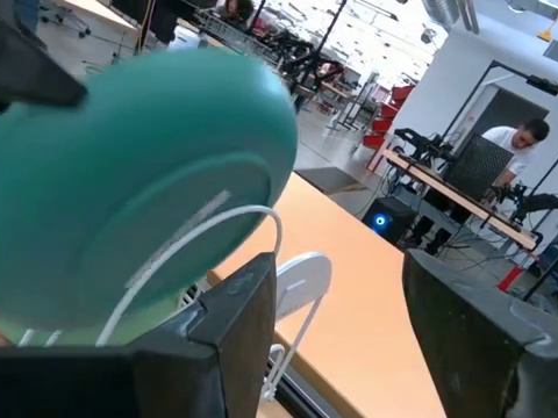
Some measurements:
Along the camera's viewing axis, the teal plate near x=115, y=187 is 7.8 in out.
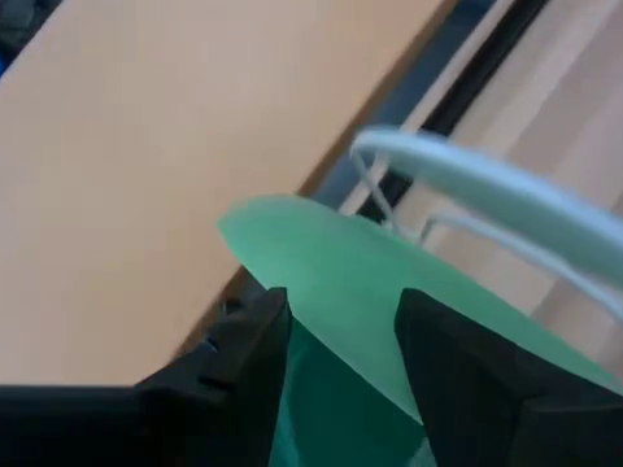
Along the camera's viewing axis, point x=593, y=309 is 11.8 in out.
